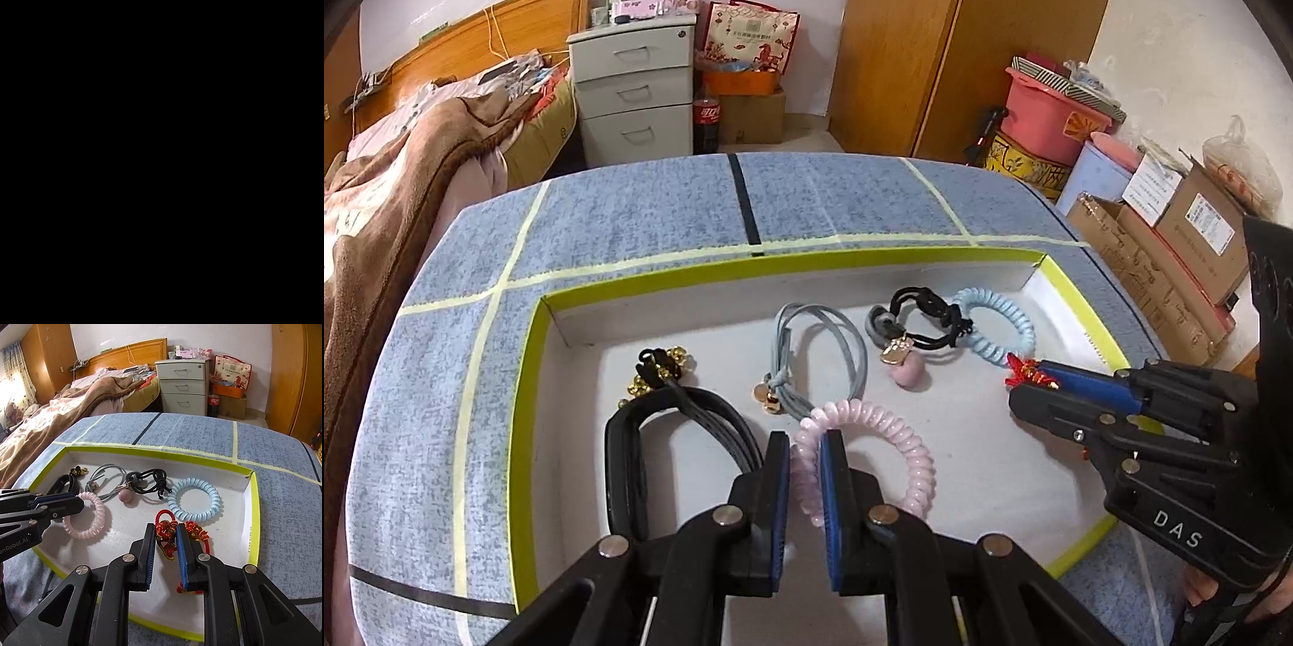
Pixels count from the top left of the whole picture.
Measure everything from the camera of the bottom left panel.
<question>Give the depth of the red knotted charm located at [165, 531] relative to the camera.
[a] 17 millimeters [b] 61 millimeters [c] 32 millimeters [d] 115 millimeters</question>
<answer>d</answer>
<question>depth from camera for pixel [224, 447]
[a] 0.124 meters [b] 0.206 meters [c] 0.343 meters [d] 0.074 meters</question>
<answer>b</answer>
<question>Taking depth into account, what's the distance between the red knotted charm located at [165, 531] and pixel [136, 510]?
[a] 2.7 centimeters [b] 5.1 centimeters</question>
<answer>b</answer>
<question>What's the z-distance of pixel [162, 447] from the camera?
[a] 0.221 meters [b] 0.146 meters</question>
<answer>a</answer>
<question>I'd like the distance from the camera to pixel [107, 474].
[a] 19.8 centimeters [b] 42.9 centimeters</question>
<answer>a</answer>
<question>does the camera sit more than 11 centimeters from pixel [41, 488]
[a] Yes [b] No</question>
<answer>a</answer>
